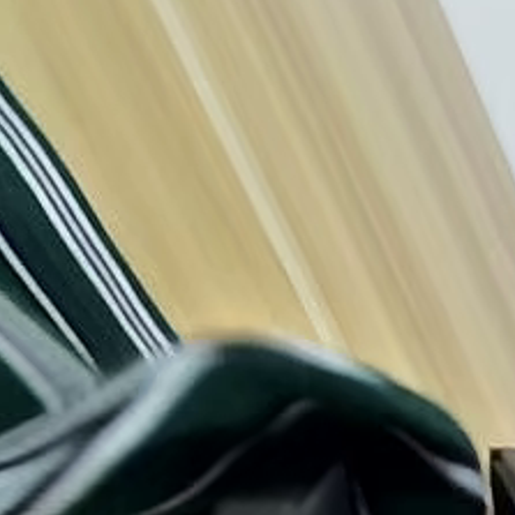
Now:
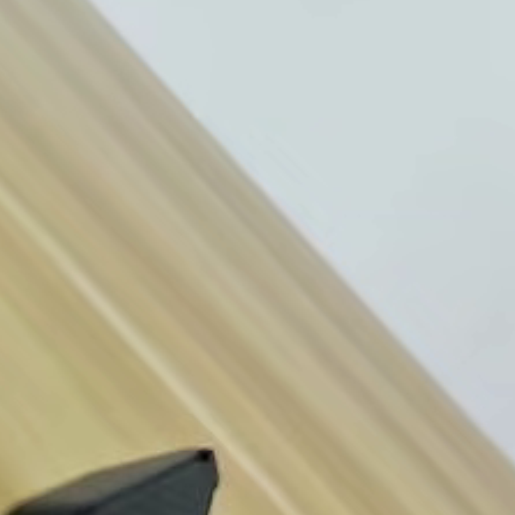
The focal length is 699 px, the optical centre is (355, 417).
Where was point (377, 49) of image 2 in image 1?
out of view
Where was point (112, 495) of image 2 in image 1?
on the gripper
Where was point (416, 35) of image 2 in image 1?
out of view
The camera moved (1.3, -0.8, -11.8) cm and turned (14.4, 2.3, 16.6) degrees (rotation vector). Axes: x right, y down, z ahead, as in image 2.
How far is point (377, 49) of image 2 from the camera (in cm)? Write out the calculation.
Match in image 1: out of view, so can't triangulate
Depth ~ 61.9 cm
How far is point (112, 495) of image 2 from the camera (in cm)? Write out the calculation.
Match in image 1: it moves with the camera, so can't triangulate
Depth ~ 7.3 cm
